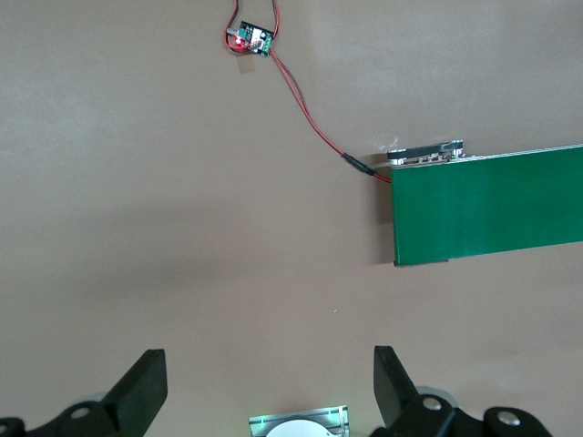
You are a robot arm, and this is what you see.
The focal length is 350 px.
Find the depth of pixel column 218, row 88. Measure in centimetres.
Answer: Close to 53.1 cm.
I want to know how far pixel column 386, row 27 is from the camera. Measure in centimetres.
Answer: 52.0 cm.
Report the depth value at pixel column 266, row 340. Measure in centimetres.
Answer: 64.6 cm from the camera.
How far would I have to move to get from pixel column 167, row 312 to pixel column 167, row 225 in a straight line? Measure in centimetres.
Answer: Estimated: 16.1 cm.
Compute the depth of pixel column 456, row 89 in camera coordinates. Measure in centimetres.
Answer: It's about 54.7 cm away.
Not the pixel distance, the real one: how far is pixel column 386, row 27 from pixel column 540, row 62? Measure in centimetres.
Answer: The distance is about 24.9 cm.
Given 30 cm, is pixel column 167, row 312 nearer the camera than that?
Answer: Nope
